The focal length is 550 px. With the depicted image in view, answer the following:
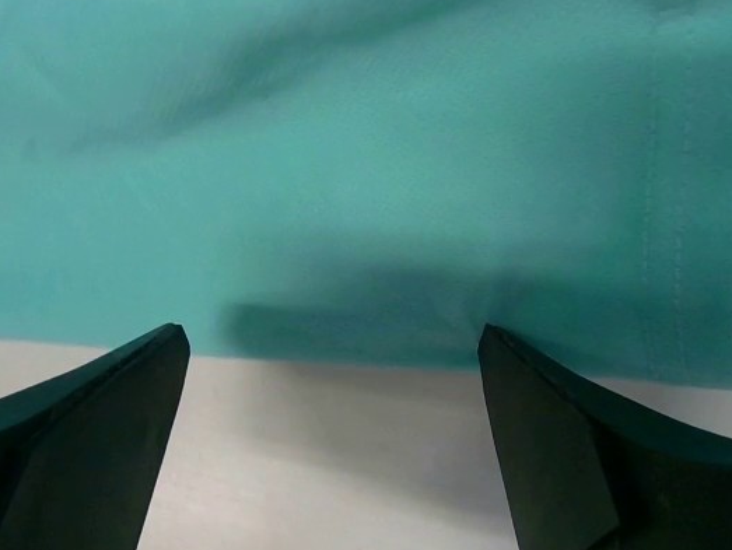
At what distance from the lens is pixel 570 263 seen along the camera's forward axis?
134 millimetres

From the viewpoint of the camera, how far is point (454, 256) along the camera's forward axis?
144 millimetres

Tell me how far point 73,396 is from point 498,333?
95 millimetres

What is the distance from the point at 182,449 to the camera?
8.43 inches

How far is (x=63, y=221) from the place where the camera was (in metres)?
0.187

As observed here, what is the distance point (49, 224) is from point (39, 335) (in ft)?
0.173

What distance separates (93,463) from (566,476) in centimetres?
8.2

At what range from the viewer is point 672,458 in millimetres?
63

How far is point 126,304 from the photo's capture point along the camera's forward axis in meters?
0.192

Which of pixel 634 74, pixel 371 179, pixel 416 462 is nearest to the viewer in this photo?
pixel 634 74

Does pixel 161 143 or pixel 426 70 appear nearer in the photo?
pixel 426 70

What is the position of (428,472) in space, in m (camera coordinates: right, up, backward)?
(0.020, -0.064, -0.177)

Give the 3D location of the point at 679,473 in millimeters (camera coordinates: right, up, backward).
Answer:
(35, -22, -60)

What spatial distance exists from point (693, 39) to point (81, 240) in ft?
0.606

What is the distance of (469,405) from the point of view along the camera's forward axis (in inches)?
6.38

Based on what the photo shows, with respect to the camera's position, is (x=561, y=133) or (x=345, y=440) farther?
(x=345, y=440)

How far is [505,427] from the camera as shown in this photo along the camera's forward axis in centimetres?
12.8

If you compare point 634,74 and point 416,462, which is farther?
point 416,462

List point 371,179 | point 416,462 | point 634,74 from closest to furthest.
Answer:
point 634,74 < point 371,179 < point 416,462

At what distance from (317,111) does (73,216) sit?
99 mm

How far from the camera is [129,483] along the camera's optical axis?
111 millimetres

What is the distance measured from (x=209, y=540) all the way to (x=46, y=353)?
0.104 meters

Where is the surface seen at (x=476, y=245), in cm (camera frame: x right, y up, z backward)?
(2.8, 0.7, -14.1)
